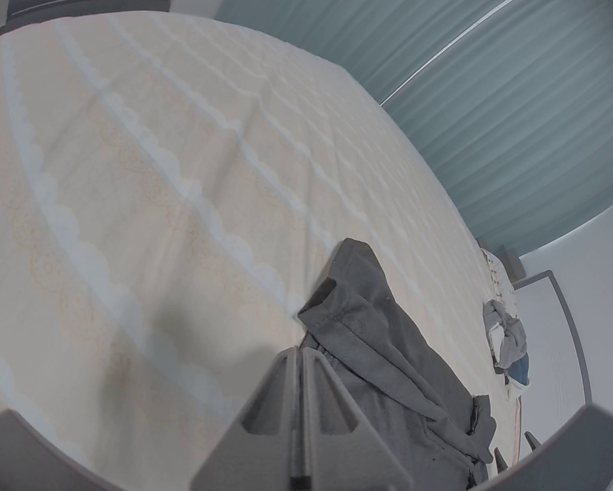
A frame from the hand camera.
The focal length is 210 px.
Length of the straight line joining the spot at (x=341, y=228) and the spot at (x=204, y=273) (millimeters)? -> Just about 145 mm.
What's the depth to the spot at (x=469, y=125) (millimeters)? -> I'd estimate 1100 mm.
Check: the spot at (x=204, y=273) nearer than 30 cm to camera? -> Yes.
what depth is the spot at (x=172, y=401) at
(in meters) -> Close to 0.074 m.
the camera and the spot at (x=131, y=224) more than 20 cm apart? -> No.
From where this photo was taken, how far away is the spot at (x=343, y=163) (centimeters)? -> I'd estimate 29.1 cm.
